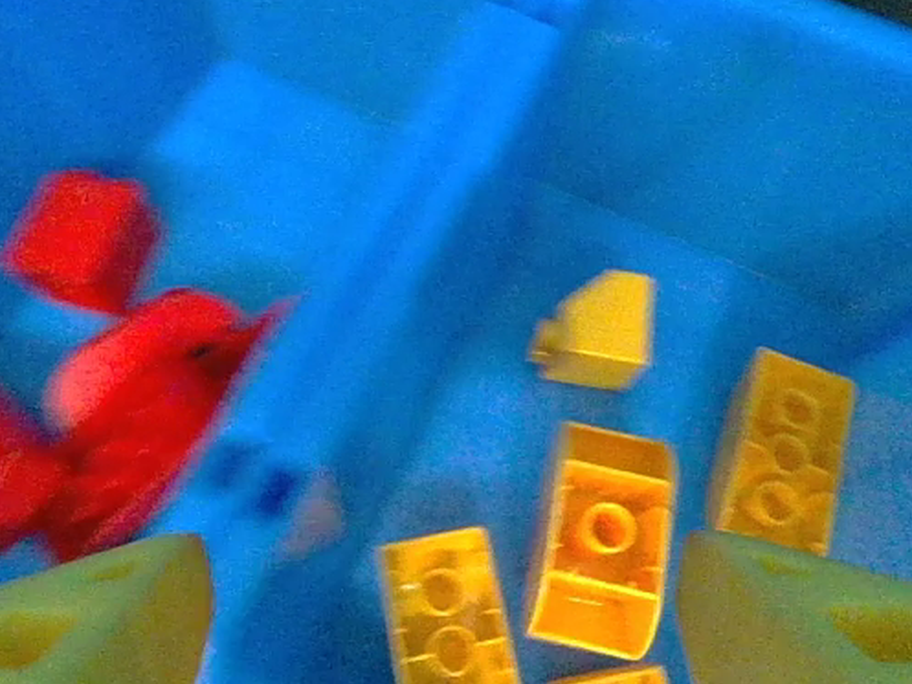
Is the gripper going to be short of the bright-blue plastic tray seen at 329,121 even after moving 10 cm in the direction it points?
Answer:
Yes.
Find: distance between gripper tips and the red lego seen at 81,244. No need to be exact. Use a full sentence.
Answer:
The red lego seen at 81,244 sits 20 cm from the gripper's fingertips.
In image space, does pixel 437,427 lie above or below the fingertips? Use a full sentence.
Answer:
Pixel 437,427 appears above the fingertips in the camera image.
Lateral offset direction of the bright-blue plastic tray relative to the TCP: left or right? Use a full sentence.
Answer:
With respect to the fingers, the bright-blue plastic tray is located on the left.
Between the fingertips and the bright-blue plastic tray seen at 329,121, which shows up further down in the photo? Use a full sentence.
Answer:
The fingertips are further down in the photo.
